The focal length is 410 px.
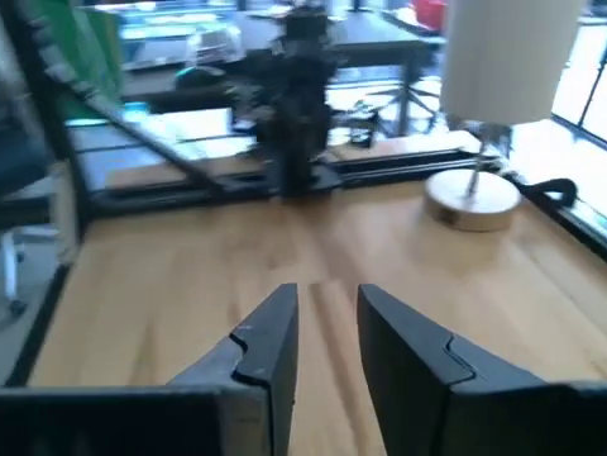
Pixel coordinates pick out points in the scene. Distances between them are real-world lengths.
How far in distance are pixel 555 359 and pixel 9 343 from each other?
1.745 meters

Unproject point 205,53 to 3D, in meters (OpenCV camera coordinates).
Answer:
(-0.273, -0.483, 1.127)

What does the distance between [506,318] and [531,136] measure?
10.015 feet

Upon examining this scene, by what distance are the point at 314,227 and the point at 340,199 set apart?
0.094m

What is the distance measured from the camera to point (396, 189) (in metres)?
0.729

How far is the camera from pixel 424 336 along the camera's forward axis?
7.5 cm

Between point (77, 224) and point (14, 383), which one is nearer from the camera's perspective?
point (14, 383)

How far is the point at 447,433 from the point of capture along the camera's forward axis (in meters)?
0.059

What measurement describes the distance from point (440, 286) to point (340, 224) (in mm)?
182

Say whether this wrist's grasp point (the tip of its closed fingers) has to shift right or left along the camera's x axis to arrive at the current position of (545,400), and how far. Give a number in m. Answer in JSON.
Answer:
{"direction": "right", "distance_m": 0.016}

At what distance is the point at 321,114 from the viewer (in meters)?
0.489

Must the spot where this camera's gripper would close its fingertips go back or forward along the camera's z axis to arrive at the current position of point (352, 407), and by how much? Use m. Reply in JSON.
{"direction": "forward", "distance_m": 0.286}

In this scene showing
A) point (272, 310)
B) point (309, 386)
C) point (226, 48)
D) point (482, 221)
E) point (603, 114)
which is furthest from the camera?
point (603, 114)

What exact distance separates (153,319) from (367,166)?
465 mm

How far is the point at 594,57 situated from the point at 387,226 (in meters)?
3.236

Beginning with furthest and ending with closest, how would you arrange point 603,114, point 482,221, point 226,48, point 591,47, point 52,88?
1. point 603,114
2. point 591,47
3. point 226,48
4. point 482,221
5. point 52,88

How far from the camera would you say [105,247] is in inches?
23.72

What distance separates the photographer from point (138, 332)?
1.545 feet

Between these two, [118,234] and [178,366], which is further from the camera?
[118,234]

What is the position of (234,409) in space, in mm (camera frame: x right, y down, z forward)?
(-6, 16, 36)

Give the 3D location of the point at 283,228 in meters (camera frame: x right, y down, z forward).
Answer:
(-0.031, 0.001, 0.637)

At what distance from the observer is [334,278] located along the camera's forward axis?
0.544 metres

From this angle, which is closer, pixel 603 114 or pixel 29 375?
pixel 29 375

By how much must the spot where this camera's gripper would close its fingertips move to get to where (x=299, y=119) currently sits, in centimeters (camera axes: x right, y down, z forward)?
(-1.3, -14.8, 38.0)

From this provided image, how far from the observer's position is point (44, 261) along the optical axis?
5.868 ft

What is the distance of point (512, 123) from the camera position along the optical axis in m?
0.528

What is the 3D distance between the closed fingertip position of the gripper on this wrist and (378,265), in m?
0.466
